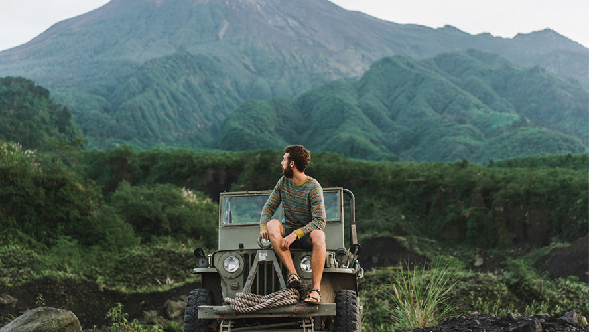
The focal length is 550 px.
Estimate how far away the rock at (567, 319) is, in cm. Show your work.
Edge pixels: (558, 318), (578, 323)
True size: about 25.0 cm
Size in the image = sqrt((578 - 558)^2 + (323 - 318)^2) = 21 px
Distance from the camera = focal length * true size / size in the image = 550 * 25.0 / 21 = 654.8 cm
